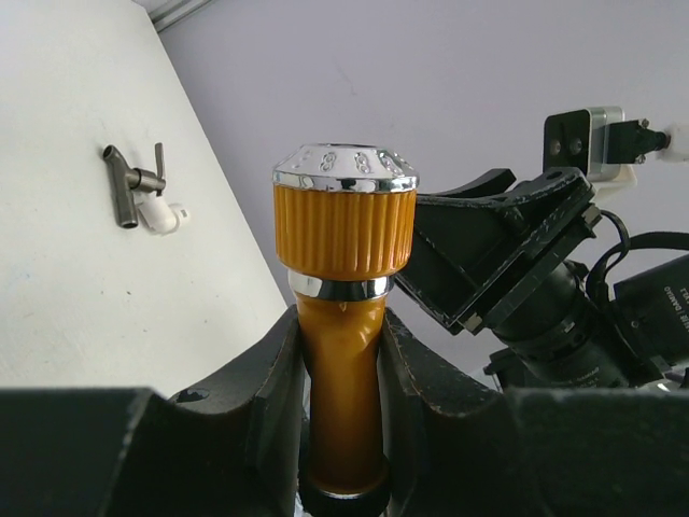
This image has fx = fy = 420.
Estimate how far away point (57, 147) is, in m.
0.457
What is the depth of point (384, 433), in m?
0.113
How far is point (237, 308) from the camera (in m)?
0.691
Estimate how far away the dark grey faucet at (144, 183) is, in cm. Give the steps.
True span ≈ 6.6 cm
Endpoints: (114, 187), (164, 182)
Apparent span = √((164 - 114)² + (187 - 182)²) = 50 px
Distance from the camera = focal length × true span / apparent span = 420 × 6.6 / 50 = 55.4 cm
